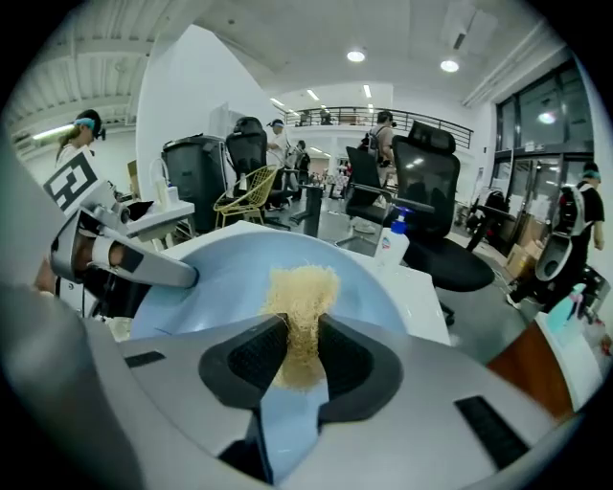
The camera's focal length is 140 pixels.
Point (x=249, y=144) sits 1.04 m from the camera.
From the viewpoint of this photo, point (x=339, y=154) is 5.14 m away.
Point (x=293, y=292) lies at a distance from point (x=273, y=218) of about 1.78 m.
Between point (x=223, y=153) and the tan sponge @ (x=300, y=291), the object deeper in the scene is point (x=223, y=153).
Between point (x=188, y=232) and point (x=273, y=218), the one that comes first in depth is point (x=188, y=232).
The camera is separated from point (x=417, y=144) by 0.64 m.
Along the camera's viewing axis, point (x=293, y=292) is 0.10 m out.
